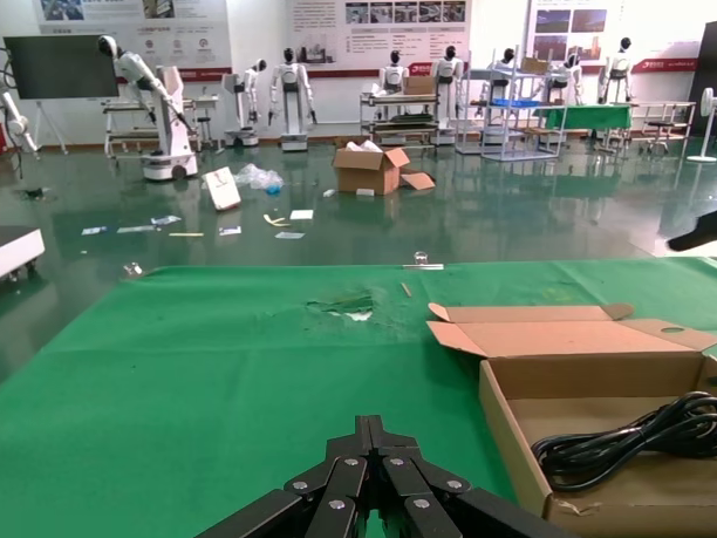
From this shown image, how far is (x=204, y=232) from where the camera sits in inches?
128.33

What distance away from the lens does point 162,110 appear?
14.116ft

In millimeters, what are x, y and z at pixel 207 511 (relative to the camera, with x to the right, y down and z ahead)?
(-116, 188, 353)

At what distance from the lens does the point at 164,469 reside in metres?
0.39

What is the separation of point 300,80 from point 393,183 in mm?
2089

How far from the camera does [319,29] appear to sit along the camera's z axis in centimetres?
525.6

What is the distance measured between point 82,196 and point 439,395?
4.48 m

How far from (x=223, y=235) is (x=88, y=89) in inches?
126.42

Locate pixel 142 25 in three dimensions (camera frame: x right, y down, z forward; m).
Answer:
(-2.396, -2.703, 4.976)

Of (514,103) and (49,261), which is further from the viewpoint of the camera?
(514,103)

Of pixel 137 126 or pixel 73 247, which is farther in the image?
pixel 137 126

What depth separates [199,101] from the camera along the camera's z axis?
5.29 m

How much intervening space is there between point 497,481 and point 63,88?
6.06m

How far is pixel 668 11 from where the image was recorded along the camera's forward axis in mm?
5196

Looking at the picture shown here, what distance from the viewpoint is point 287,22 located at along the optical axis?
17.196ft

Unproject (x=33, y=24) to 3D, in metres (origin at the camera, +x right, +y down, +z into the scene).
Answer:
(-3.552, -2.676, 4.881)

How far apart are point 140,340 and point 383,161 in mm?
3597

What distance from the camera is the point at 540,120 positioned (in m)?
5.28

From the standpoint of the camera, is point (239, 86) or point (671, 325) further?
point (239, 86)

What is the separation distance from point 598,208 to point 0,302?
4011mm

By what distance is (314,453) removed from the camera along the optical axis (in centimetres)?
41.1

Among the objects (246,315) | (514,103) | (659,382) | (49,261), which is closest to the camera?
(659,382)

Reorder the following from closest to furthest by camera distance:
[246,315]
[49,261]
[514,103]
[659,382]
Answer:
1. [659,382]
2. [246,315]
3. [49,261]
4. [514,103]
